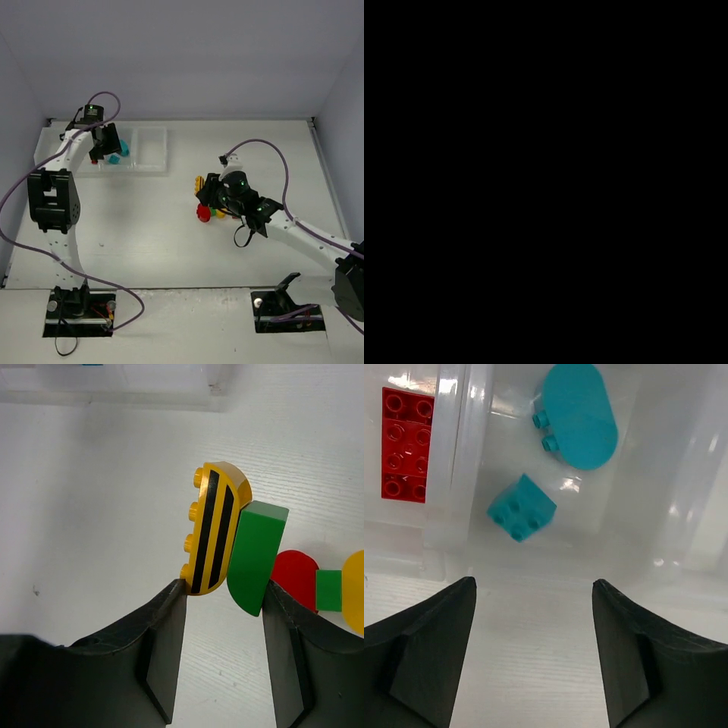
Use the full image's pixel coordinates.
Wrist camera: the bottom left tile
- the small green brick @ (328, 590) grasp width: 1.9cm.
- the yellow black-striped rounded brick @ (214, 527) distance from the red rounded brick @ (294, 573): 12.8cm.
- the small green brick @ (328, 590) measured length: 3.0cm.
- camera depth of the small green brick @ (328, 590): 22.7cm.
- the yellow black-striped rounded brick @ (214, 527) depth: 13.0cm.
